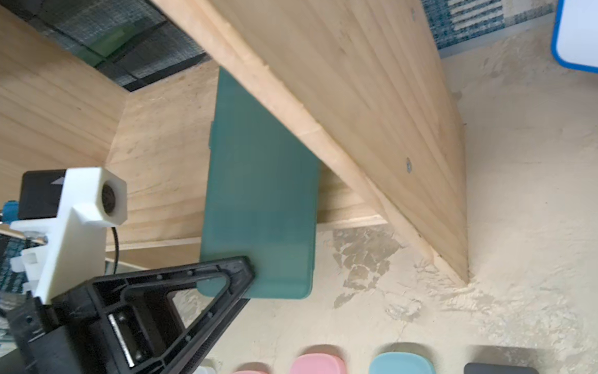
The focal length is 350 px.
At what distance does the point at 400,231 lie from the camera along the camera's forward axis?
0.23 metres

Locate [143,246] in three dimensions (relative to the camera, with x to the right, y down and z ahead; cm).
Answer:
(-15.1, 5.7, 37.7)

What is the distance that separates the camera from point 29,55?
1.432ft

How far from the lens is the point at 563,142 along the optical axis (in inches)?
14.15

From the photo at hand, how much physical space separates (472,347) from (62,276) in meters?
0.35

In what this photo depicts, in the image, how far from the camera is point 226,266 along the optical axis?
22.2 cm

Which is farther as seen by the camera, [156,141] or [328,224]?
[156,141]

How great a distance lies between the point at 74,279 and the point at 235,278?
95 mm

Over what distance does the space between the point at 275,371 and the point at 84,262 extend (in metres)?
0.31

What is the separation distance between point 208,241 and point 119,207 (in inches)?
2.71

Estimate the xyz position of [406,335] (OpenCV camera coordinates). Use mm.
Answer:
(126, 163, 382)

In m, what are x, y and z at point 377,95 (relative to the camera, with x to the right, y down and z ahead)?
(0.045, -0.047, 0.194)

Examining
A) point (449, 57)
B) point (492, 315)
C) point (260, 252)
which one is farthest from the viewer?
point (449, 57)

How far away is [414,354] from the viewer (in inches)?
14.03

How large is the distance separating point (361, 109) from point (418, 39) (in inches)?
5.99

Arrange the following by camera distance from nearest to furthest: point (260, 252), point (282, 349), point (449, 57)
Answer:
point (260, 252)
point (282, 349)
point (449, 57)

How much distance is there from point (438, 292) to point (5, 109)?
1.594 feet

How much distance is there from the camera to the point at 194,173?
1.199 feet

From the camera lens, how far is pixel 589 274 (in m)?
0.30

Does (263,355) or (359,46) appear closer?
(359,46)

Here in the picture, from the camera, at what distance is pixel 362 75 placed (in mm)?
180

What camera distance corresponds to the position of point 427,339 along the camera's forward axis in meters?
0.36

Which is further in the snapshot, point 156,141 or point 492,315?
point 156,141
